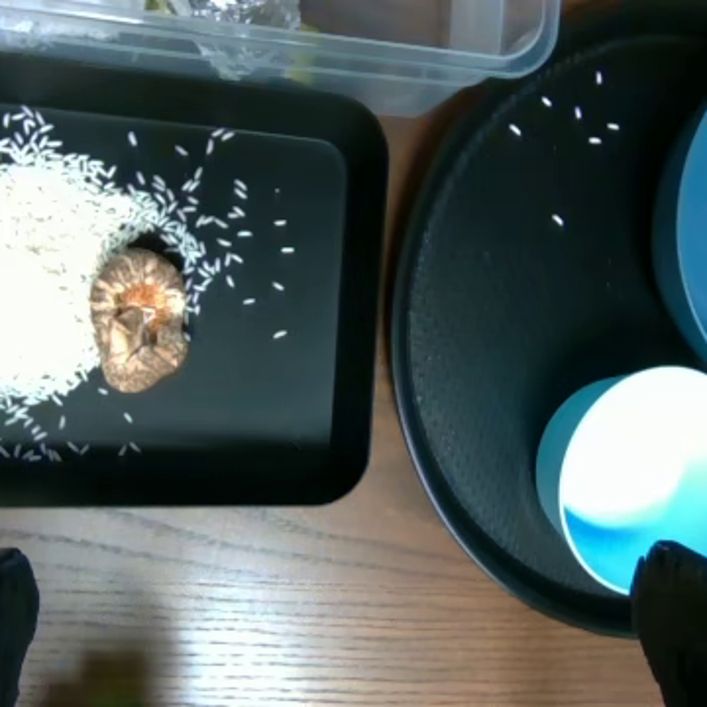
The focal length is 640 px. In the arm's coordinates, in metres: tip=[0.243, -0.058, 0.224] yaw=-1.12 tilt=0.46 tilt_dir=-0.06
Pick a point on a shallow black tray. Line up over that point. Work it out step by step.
Shallow black tray: pixel (250, 431)
Where the gripper would land: (226, 394)
Gap right in the picture ≈ 0.012 m
Gap up in the picture ≈ -0.019 m
Picture right, in the arm's axes = (cos(yaw), sin(yaw)) = (cos(-1.12), sin(-1.12)) = (0.436, -0.900)
Picture up, in the arm's axes = (-sin(yaw), cos(yaw)) = (0.900, 0.436)
Move = gap right × picture right + gap up × picture up = 0.012 × (0.436, -0.900) + (-0.019) × (0.900, 0.436) = (-0.012, -0.019) m
New position = tip + move = (0.243, -0.058) + (-0.012, -0.019) = (0.231, -0.077) m
Distance to move = √((-0.012)² + (-0.019)²) = 0.022 m
Lined up before the move (within 0.02 m)? 0.022 ≥ 0.02, so no
